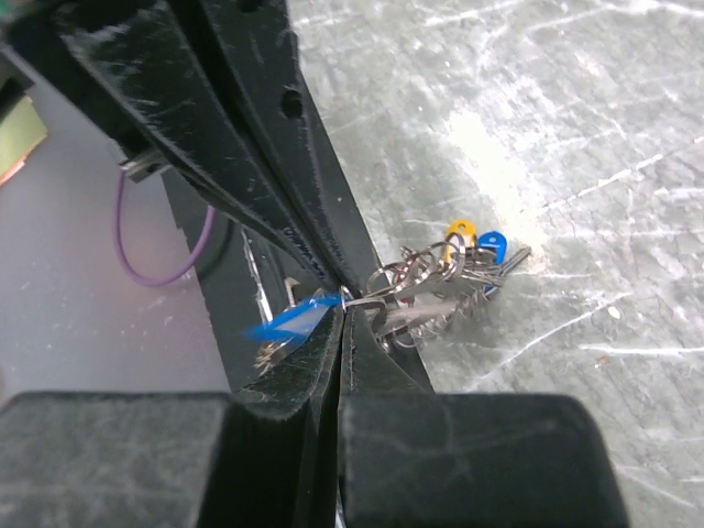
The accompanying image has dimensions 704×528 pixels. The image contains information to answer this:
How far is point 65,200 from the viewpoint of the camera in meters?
0.46

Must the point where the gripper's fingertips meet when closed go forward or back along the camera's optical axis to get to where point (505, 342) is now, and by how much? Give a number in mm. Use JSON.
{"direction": "forward", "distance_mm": 156}

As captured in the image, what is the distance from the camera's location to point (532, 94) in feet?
1.10

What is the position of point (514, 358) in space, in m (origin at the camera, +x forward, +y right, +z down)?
(0.302, 0.108, 0.067)

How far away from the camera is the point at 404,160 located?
35.7 cm

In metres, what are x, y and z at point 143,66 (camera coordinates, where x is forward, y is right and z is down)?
(0.099, -0.050, -0.045)

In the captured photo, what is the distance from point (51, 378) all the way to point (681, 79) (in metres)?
0.59

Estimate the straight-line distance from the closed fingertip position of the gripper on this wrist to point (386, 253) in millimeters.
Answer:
199

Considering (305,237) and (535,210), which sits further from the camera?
(535,210)

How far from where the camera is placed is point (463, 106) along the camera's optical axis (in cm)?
35.1

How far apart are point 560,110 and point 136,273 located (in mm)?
394

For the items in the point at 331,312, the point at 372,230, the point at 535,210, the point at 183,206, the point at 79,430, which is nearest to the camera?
the point at 79,430

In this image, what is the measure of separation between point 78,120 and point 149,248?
19.4 centimetres

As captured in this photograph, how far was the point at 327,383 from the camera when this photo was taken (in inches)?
3.27

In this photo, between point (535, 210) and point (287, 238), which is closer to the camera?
point (287, 238)

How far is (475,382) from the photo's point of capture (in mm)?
306

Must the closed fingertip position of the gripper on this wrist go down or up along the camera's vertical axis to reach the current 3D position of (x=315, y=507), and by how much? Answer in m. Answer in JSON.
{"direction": "down", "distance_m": 0.023}

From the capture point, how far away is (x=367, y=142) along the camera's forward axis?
370 millimetres

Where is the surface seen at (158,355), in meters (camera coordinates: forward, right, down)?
(0.382, -0.179, 0.083)

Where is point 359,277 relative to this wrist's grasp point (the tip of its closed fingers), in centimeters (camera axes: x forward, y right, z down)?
(19.9, 0.4, -0.6)

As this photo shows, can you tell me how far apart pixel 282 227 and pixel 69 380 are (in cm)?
38.1

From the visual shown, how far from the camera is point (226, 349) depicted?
36.4cm

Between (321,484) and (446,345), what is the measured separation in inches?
10.33

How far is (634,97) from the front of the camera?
31.3 cm

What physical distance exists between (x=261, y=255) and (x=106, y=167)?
217mm

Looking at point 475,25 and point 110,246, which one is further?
point 110,246

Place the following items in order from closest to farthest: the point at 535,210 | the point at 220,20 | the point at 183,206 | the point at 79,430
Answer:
the point at 79,430, the point at 220,20, the point at 535,210, the point at 183,206
